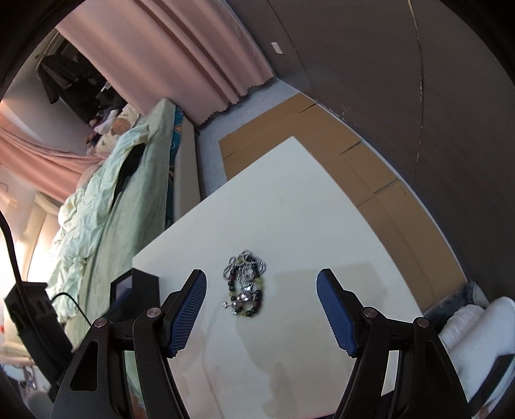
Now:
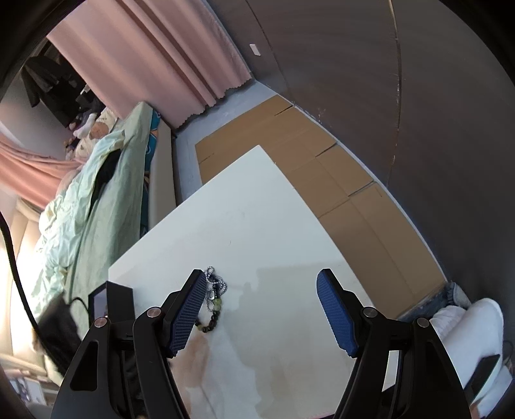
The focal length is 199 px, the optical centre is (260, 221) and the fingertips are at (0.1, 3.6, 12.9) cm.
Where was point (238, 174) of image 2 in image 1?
[273, 164]
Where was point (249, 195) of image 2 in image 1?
[286, 184]
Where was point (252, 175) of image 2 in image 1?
[288, 165]
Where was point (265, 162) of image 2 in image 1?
[300, 153]
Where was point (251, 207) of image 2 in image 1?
[288, 195]
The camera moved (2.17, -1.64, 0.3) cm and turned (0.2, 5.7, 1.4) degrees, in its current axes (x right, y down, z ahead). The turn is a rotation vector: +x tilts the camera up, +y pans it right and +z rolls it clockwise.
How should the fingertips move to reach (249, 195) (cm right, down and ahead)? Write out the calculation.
In image 1: (286, 184)
Lens distortion: small
With the camera's turn undone = (286, 184) rotated by (-0.2, -5.7, -1.4) degrees = (265, 185)
Disparity in x = 265 − 249 = 16 px
Pixels from centre = 265 − 260 = 5 px
Depth = (focal length × move right − pixels from centre × move ahead) ÷ disparity = (199 × 2.17 − 5 × 0.3) ÷ 16 = (431.83 − 1.5) ÷ 16 = 430.33 ÷ 16 = 26.9 cm
Right of the camera = (x − centre x) × depth ÷ focal length = (249 − 260) × 26.9 ÷ 199 = -1.5 cm
Down from the camera = (y − centre y) × depth ÷ focal length = (195 − 221) × 26.9 ÷ 199 = -3.5 cm
From the fingertips = (right, down, depth) − fingertips = (-1.5, -3.5, 26.9) − (0.1, 3.6, 12.9) = (-1.6, -7.1, 14.0) cm
Is that point where the fingertips would close? no
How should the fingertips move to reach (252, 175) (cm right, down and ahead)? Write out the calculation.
In image 1: (288, 165)
Lens distortion: too large to triangulate
Depth ≈ 28.1 cm
Right of the camera = (x − centre x) × depth ÷ focal length = (252 − 260) × 28.1 ÷ 199 = -1.1 cm
Down from the camera = (y − centre y) × depth ÷ focal length = (175 − 221) × 28.1 ÷ 199 = -6.5 cm
From the fingertips = (right, down, depth) − fingertips = (-1.1, -6.5, 28.1) − (0.1, 3.6, 12.9) = (-1.2, -10.1, 15.2) cm
Is that point where the fingertips would close? no
